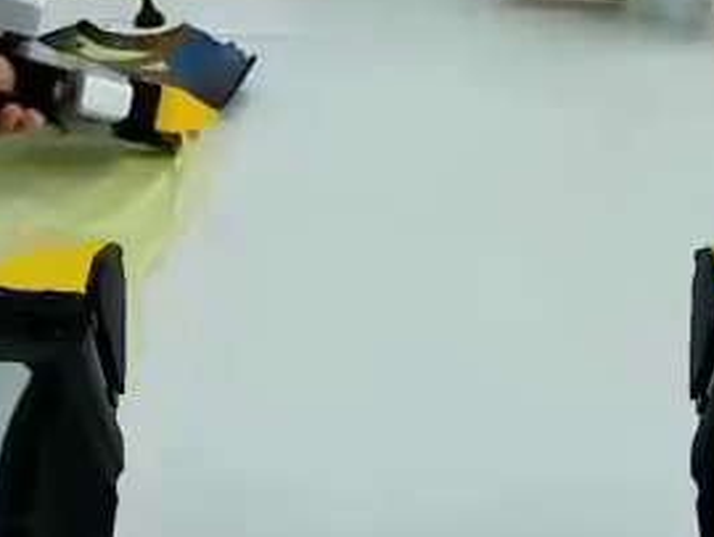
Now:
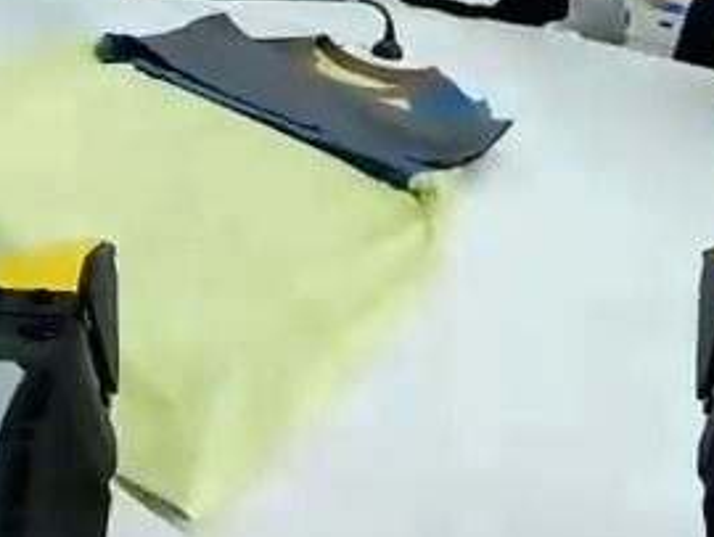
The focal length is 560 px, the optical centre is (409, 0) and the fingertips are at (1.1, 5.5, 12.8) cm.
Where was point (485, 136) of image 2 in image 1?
[234, 75]
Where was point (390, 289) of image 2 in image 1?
[155, 240]
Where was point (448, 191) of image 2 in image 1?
[208, 136]
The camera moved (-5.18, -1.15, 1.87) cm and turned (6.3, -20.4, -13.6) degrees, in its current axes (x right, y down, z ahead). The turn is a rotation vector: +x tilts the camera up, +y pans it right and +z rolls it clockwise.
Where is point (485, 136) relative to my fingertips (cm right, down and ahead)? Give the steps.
In image 1: (234, 75)
Lens distortion: too large to triangulate
Depth ≈ 38.6 cm
Right of the camera ≈ 5.3 cm
Down from the camera ≈ 9.6 cm
Offset = (right, down, depth) - fingertips = (5.3, 9.6, 38.6) - (1.1, 5.5, 12.8) = (4.2, 4.1, 25.8) cm
Between the fingers? no
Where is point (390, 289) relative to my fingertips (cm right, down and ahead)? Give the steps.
In image 1: (155, 240)
Lens distortion: too large to triangulate
Depth ≈ 22.2 cm
Right of the camera ≈ -0.9 cm
Down from the camera ≈ 12.7 cm
Offset = (right, down, depth) - fingertips = (-0.9, 12.7, 22.2) - (1.1, 5.5, 12.8) = (-2.0, 7.2, 9.4) cm
Between the fingers? no
